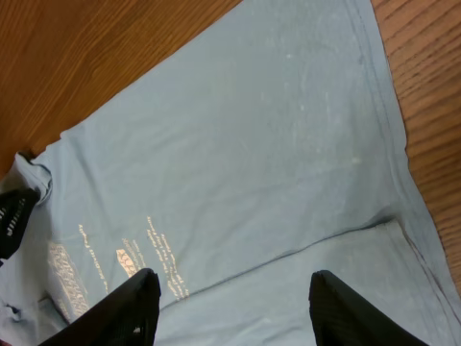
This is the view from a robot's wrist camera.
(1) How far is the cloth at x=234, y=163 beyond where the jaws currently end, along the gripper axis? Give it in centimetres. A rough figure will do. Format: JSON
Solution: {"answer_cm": 19}
